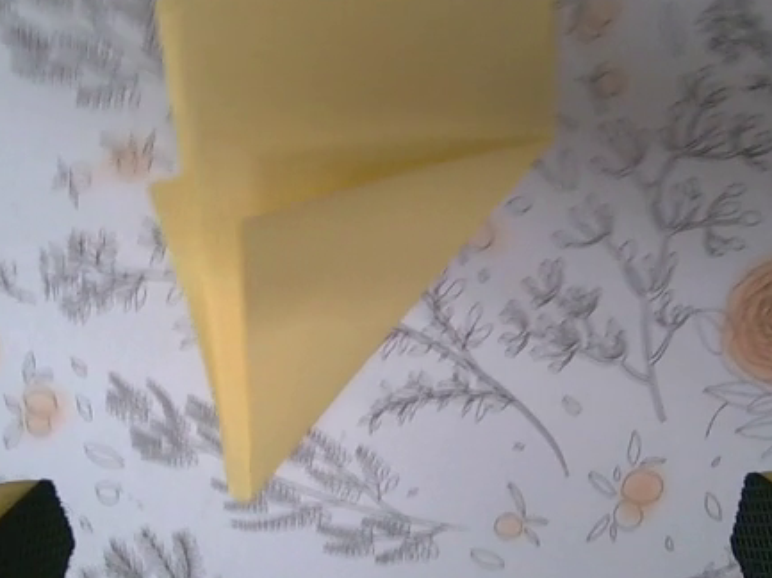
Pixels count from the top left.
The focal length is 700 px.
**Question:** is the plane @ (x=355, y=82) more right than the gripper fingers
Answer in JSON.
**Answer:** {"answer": false}

